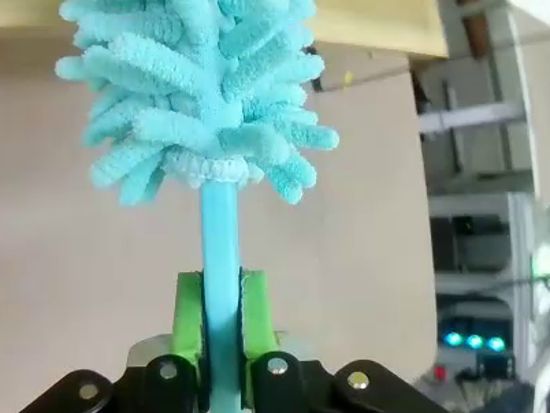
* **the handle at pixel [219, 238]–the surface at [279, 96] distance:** 0.041 m
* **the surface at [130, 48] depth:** 0.101 m
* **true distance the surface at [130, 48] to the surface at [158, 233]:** 0.314 m
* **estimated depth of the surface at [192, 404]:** 0.100 m
